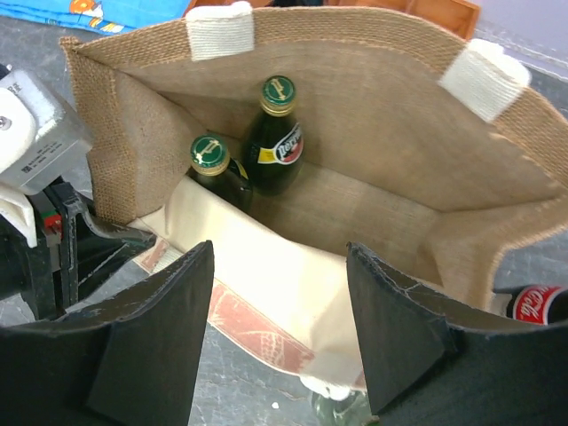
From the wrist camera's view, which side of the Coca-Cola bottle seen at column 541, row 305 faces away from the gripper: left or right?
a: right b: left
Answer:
a
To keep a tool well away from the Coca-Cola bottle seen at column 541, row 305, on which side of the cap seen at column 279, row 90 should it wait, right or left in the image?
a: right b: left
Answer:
b
